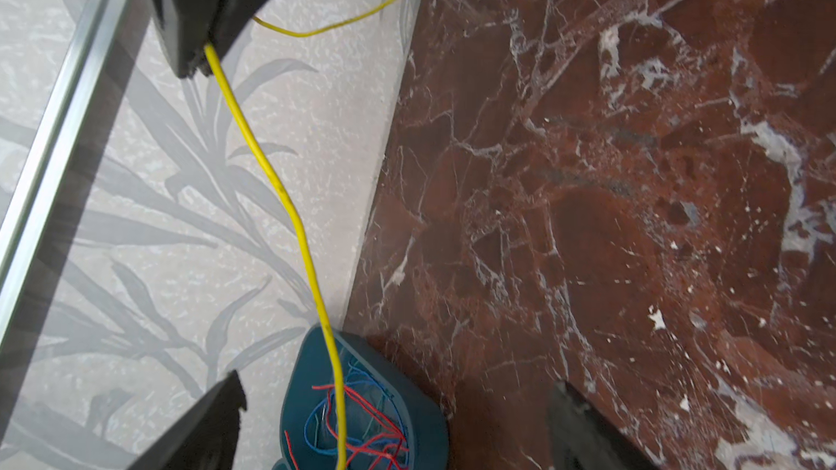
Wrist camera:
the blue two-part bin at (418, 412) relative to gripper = 27 mm to the right, 245 mm down, 164 mm forward.
